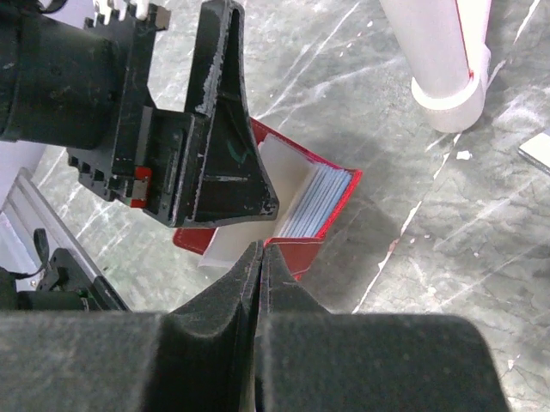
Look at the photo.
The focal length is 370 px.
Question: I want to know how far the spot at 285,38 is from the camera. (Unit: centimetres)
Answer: It's about 32.5cm away.

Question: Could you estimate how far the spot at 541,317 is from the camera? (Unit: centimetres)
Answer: Estimated at 18.9cm.

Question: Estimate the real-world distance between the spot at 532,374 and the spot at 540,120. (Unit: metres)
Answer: Approximately 0.137m.

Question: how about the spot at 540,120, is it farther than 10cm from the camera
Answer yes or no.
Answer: Yes

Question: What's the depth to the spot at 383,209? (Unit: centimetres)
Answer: I'd say 24.7cm.

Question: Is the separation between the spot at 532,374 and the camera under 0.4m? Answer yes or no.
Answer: Yes

